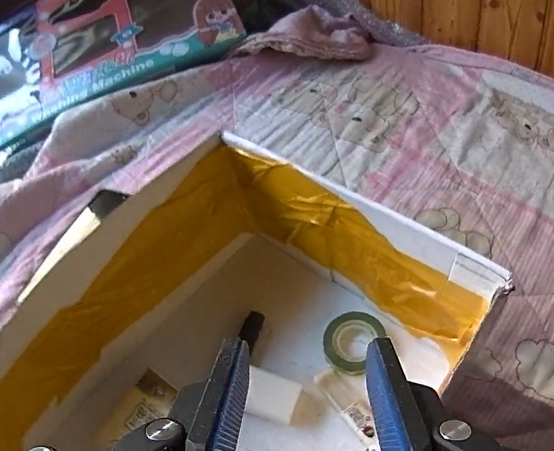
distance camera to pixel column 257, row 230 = 380 mm
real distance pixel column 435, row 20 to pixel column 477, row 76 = 114 mm
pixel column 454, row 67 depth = 528 mm
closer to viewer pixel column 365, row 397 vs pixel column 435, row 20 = pixel column 365, row 397
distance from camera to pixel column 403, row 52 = 574 mm
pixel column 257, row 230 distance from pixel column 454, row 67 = 383 mm
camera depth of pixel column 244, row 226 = 375 mm
